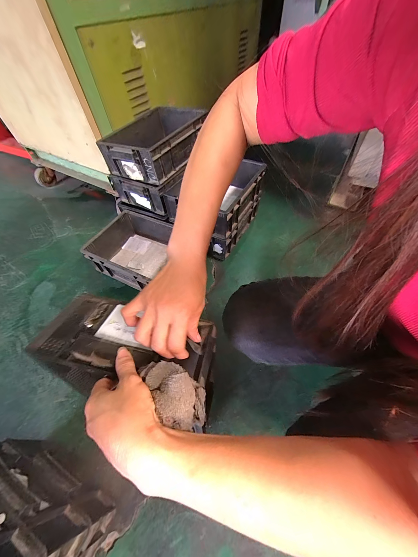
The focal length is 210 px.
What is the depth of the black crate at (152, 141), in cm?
77.1
